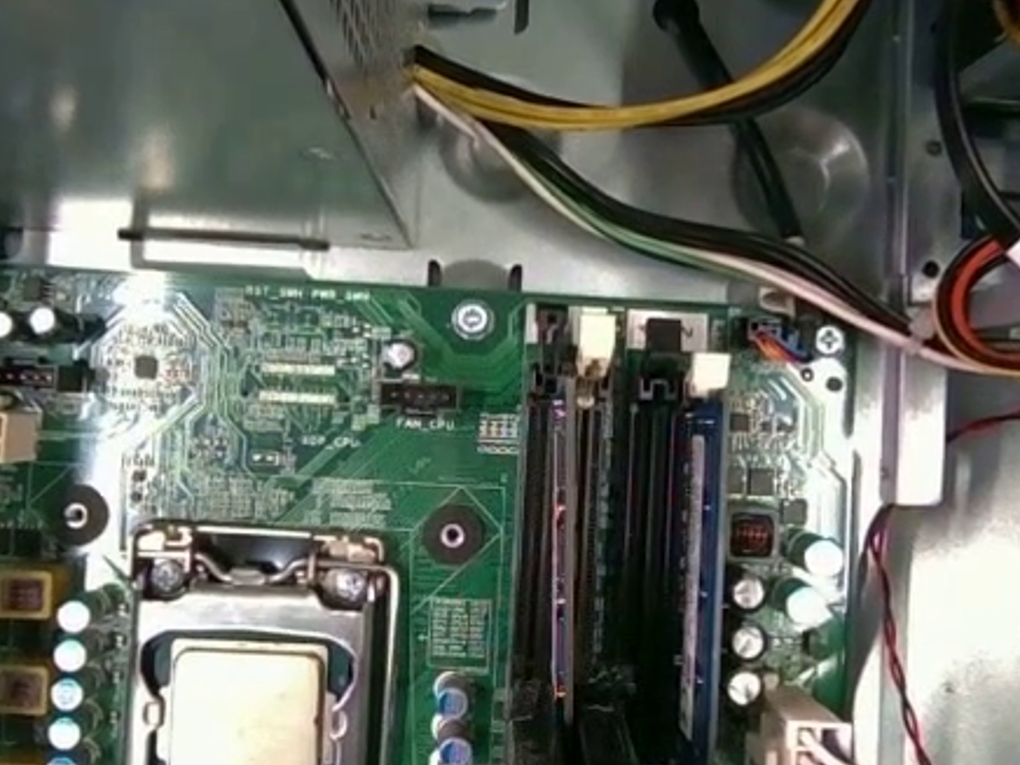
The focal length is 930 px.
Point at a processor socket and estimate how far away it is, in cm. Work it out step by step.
Pixel: (246, 710)
Opposite edges: (157, 726), (321, 726)
Apparent size = 321 - 157 = 164 px
Physical size ≈ 3.2 cm
Distance from the camera = focal length * physical size / apparent size = 930 * 3.2 / 164 = 18.1 cm
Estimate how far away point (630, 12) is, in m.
0.203
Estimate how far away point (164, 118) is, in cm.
11.0
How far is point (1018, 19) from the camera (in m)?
0.151
